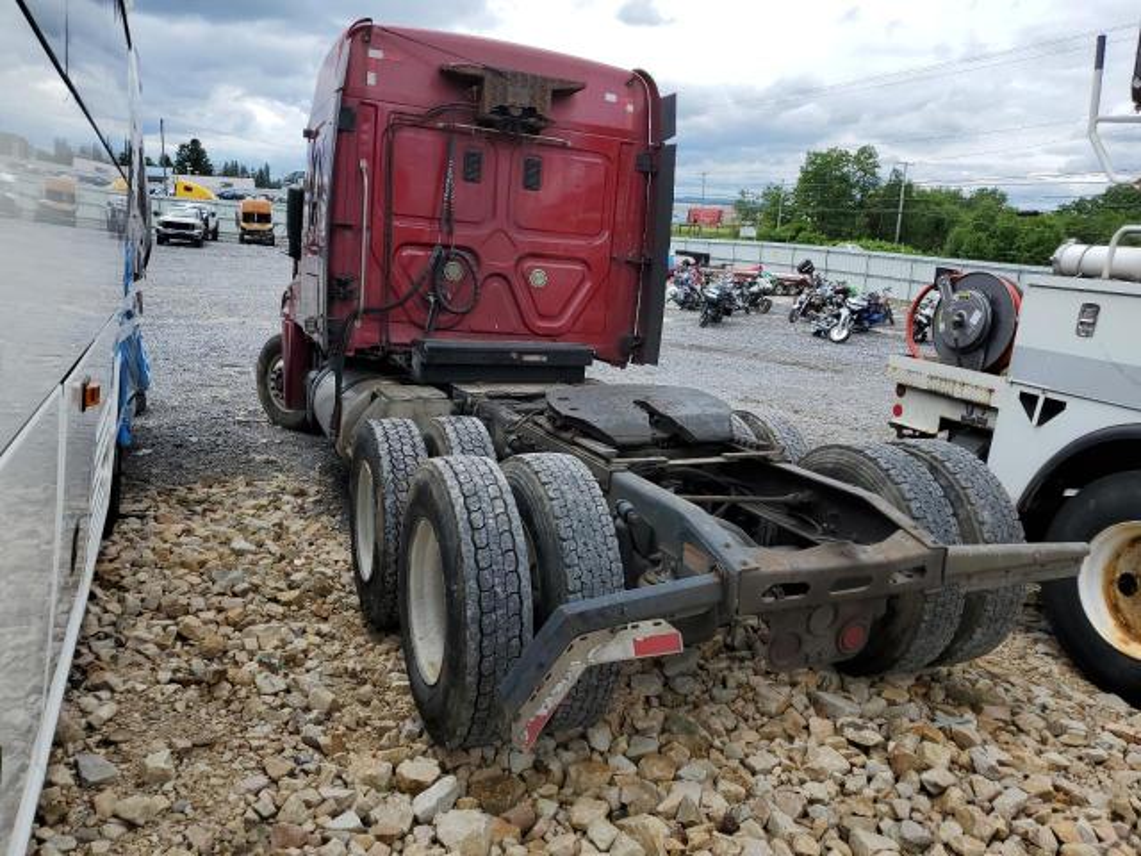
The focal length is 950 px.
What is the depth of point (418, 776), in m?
3.123
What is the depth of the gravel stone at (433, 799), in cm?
301.4
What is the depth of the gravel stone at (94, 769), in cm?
310.0
